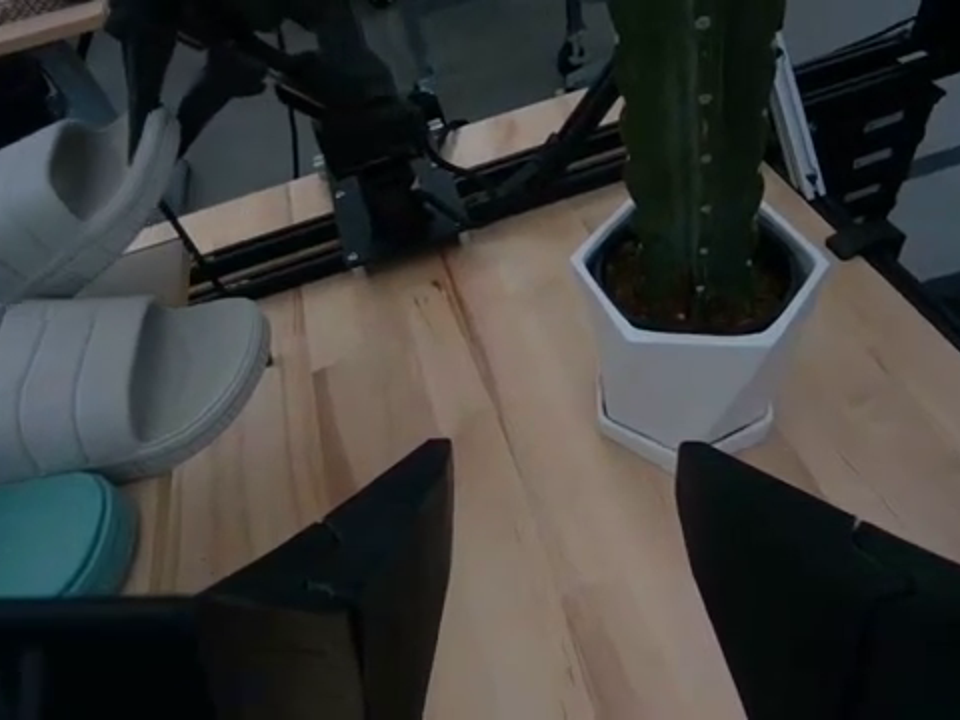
Q1. can u tell if the teal slide at (33, 539) is left or right of gripper
A1. left

Q2. How far is the teal slide at (33, 539) from me, looking through this camera? Round it. Spell it out.
A2. twenty-nine centimetres

Q3. Still short of the resting grey slide at (113, 383) after the jaws advance 41 centimetres straight ahead? Return a boolean.
A3. false

Q4. What side-to-side motion aligns the claw with the resting grey slide at (113, 383)? Round it. Spell it out.
A4. left twenty centimetres

